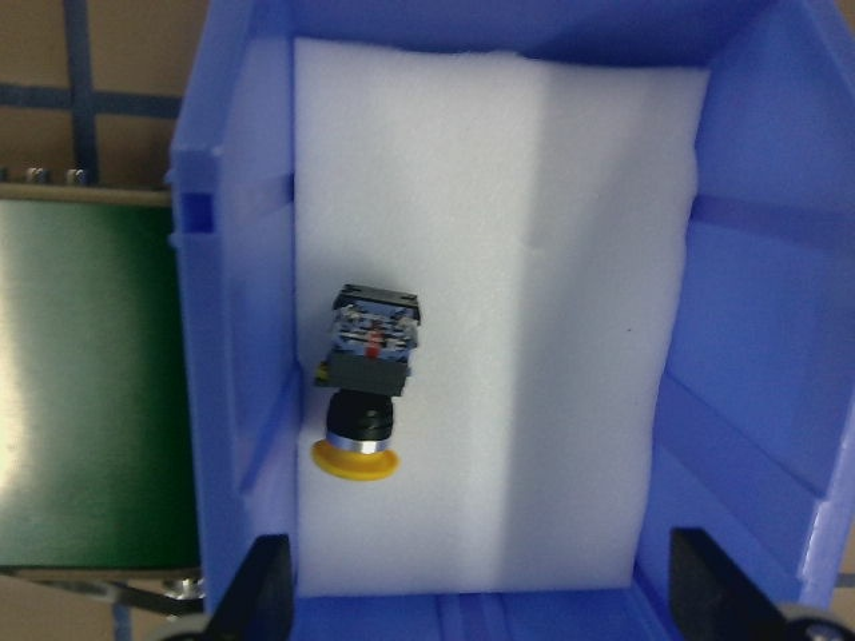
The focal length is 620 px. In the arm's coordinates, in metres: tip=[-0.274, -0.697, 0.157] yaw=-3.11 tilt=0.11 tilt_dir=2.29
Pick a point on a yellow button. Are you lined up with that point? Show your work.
Yellow button: pixel (364, 387)
Spot straight below the gripper: (434, 387)
Gap right in the image ≈ -0.032 m
Gap up in the image ≈ 0.011 m
Image right, in the arm's axes = (cos(yaw), sin(yaw)) = (cos(-3.11), sin(-3.11)) = (-1.000, -0.032)
Image up, in the arm's axes = (-sin(yaw), cos(yaw)) = (0.032, -1.000)
Move = gap right * image right + gap up * image up = -0.032 * (-1.000, -0.032) + 0.011 * (0.032, -1.000) = (0.032, -0.010) m
Goal = tip + move = (-0.274, -0.697) + (0.032, -0.010) = (-0.242, -0.707) m
Length of the move = sqrt(0.032^2 + (-0.010)^2) = 0.034 m
Lined up (within 0.02 m)? 0.034 >= 0.02, so no
